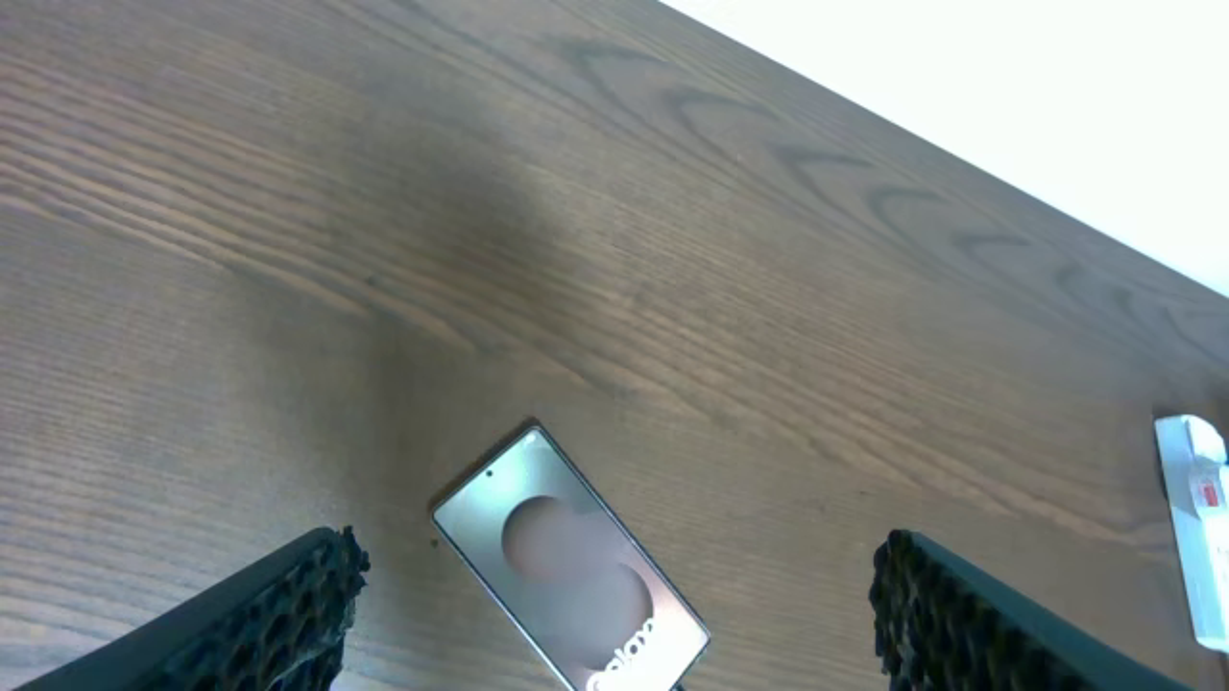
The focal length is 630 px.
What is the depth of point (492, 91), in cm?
43.5
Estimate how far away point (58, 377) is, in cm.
28.9
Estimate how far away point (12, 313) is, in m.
0.290
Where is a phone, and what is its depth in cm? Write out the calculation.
Position in the image: (569, 574)
Edges: (515, 624), (627, 531)
Span in the image = √((627 − 515)² + (624 − 531)²) = 146 px
Actual span ≈ 7.9 cm
Distance = focal length × actual span ÷ span in the image = 630 × 7.9 ÷ 146 = 34.1 cm
